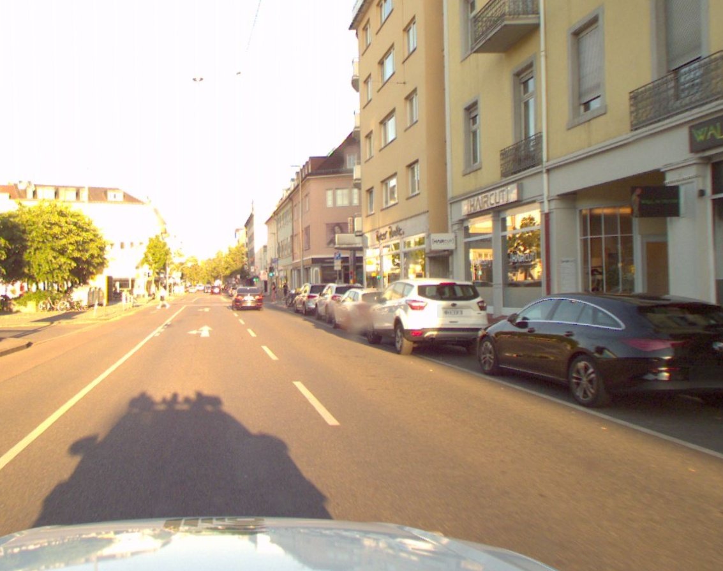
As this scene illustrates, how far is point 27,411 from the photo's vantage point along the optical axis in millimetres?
7026

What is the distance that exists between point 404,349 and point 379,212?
21112mm

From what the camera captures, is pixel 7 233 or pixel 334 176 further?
pixel 334 176

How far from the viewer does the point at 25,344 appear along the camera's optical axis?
15.5 metres

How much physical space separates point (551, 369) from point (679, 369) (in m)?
2.64

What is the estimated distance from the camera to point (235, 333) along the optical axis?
1927 cm

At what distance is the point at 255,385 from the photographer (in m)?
9.18

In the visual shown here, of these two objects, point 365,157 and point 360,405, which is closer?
point 360,405

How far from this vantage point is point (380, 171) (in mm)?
34262

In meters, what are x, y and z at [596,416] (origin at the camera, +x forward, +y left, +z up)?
(7.85, -2.49, -1.46)

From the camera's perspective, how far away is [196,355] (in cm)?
1308

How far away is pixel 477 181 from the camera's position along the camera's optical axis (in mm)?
22766

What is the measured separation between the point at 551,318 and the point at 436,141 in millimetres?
18903

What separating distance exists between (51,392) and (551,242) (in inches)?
547

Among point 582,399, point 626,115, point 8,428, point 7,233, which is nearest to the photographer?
point 8,428

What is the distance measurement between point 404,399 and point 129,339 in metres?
11.5

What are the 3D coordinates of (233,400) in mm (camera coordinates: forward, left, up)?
(8134, 1748, -1522)

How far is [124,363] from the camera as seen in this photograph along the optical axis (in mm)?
11554

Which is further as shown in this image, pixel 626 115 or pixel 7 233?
pixel 7 233

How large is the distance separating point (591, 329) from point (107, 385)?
6712 millimetres

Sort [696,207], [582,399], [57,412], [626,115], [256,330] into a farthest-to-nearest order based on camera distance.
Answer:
[256,330] → [626,115] → [696,207] → [582,399] → [57,412]

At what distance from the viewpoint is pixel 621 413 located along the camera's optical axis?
823cm

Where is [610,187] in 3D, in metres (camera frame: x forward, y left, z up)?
(17.57, -5.87, 2.44)
